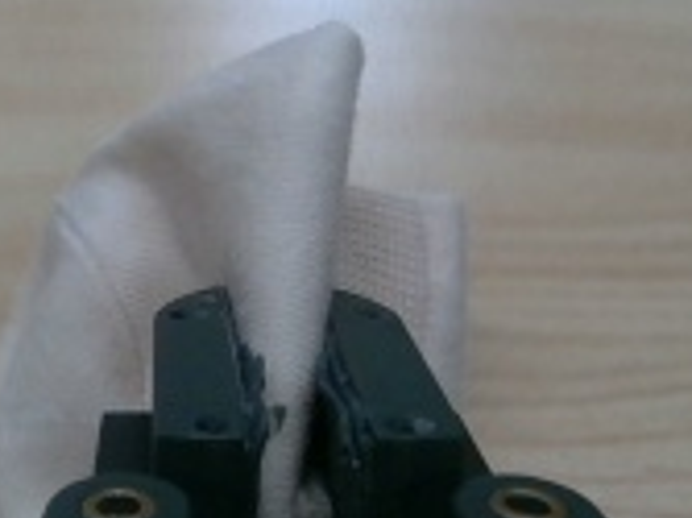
distance from camera to the point at (636,358) (metres) ... 0.151
less depth (the point at (623,60) vs the point at (130,499)) ... point at (130,499)
point-to-point distance the point at (495,2)–the point at (341,399) (metres) ... 0.141
camera range to the point at (495,2) (metres) ... 0.205
distance the point at (130,499) to the point at (582,109) (metres) ... 0.141
lens-to-point at (22,209) distance (metres) ... 0.148
the point at (582,109) camera depth (metres) ... 0.187
